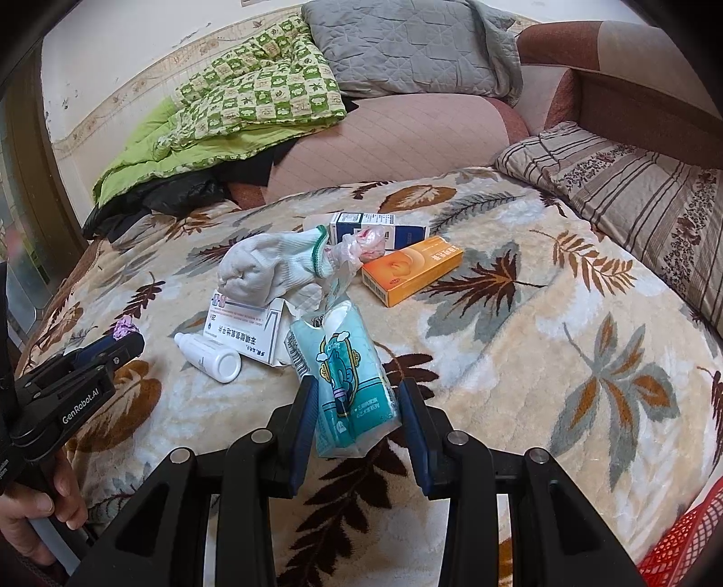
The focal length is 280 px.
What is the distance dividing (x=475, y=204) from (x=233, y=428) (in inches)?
17.29

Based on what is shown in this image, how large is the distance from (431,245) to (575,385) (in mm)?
199

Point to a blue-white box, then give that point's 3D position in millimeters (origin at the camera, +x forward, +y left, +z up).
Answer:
[407,236], at (306, -58, 86)

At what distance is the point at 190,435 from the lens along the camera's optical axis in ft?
0.562

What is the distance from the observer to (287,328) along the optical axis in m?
0.202

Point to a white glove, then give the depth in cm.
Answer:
(271,267), 18.0 cm

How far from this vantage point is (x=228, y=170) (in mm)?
533

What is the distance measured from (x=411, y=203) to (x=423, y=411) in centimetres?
40.8

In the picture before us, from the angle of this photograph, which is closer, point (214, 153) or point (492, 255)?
point (492, 255)

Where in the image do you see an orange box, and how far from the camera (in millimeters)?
[411,269], 261 millimeters

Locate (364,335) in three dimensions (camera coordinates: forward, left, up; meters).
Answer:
(0.133, -0.004, -0.011)

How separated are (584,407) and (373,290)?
0.217m

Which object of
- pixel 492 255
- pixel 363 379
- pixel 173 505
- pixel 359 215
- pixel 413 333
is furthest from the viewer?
pixel 359 215

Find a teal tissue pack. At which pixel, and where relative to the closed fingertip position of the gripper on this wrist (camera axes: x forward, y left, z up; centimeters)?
(348, 361), offset (-0.7, 0.5, 1.4)

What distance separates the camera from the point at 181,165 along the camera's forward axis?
18.39 inches

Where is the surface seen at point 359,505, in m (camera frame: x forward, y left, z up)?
(0.130, -0.002, -0.110)

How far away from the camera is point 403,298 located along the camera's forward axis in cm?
26.4

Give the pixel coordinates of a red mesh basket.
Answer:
(683, 542)

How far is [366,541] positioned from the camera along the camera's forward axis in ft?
0.370

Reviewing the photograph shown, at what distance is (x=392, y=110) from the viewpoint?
519 mm

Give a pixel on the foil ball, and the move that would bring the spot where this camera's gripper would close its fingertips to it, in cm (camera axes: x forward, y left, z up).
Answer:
(124, 326), offset (4.4, 19.7, 2.4)

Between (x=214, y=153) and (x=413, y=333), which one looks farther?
(x=214, y=153)

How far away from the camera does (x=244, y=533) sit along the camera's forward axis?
40 mm
